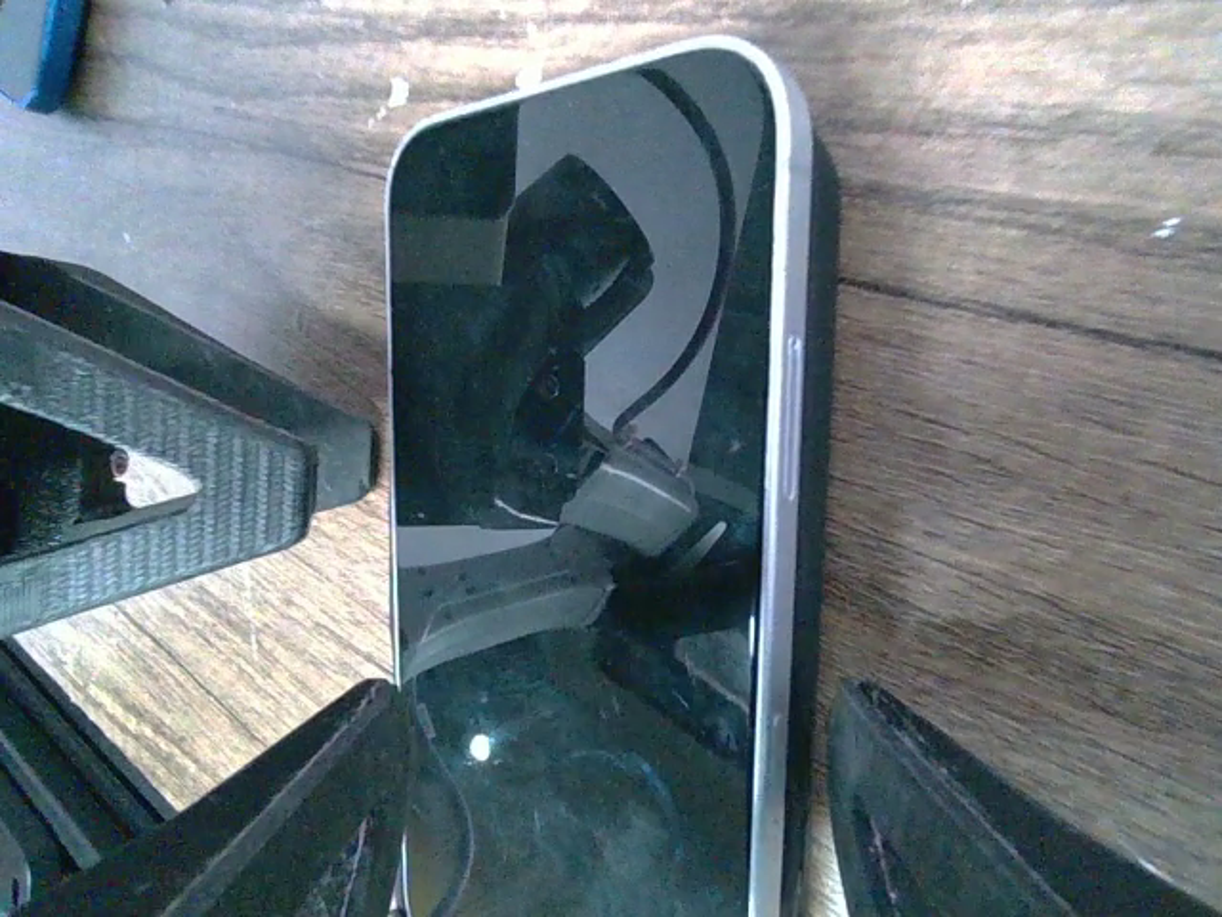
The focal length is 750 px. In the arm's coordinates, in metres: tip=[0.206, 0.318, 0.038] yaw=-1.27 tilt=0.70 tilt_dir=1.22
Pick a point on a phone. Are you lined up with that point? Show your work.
Phone: at (613, 234)
Where the gripper would land if it went straight down: (636, 717)
Gap right in the picture ≈ -0.003 m
Gap up in the picture ≈ 0.063 m
Picture right, in the arm's axes = (cos(yaw), sin(yaw)) = (cos(-1.27), sin(-1.27)) = (0.296, -0.955)
Picture up, in the arm's axes = (-sin(yaw), cos(yaw)) = (0.955, 0.296)
Move = gap right * picture right + gap up * picture up = -0.003 * (0.296, -0.955) + 0.063 * (0.955, 0.296) = (0.059, 0.022) m
New position = tip + move = (0.206, 0.318) + (0.059, 0.022) = (0.265, 0.340) m
Distance to move = sqrt(0.059^2 + 0.022^2) = 0.063 m
Lined up (within 0.02 m)? 0.063 >= 0.02, so no
